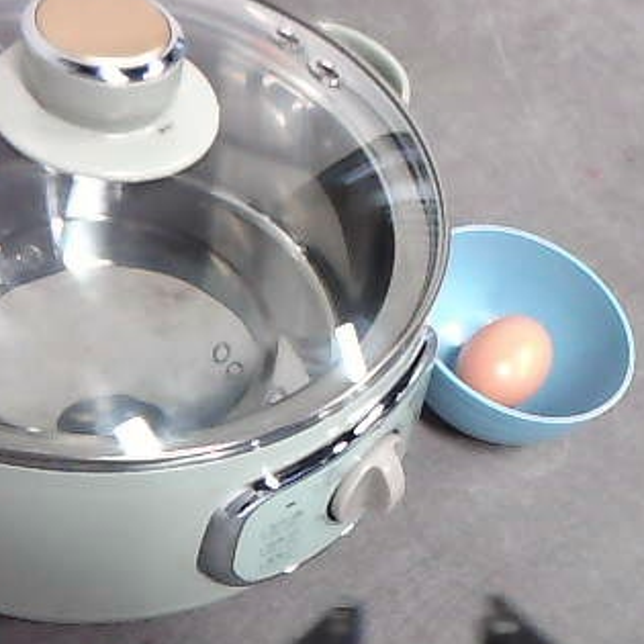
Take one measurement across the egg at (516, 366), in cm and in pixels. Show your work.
Physical size ≈ 4.3 cm
Edges: (479, 330), (539, 389)
Apparent size = √((539 - 479)² + (389 - 330)²) = 84 px
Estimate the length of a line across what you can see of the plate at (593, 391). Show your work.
Physical size ≈ 10.7 cm
Edges: (525, 443), (540, 237)
Apparent size = √((540 - 525)² + (443 - 237)²) = 207 px
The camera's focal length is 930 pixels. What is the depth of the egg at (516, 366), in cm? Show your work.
Depth = focal length · physical size / apparent size = 930 · 4.3 / 84 = 47.6 cm
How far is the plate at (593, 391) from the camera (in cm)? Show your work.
Depth = focal length · physical size / apparent size = 930 · 10.7 / 207 = 48.1 cm
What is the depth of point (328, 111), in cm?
37.6
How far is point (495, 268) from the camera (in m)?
0.478
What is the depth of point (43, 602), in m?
0.327
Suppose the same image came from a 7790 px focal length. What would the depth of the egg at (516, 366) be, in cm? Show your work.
Depth = focal length · physical size / apparent size = 7790 · 4.3 / 84 = 398.8 cm
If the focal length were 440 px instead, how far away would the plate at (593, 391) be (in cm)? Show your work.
Depth = focal length · physical size / apparent size = 440 · 10.7 / 207 = 22.7 cm
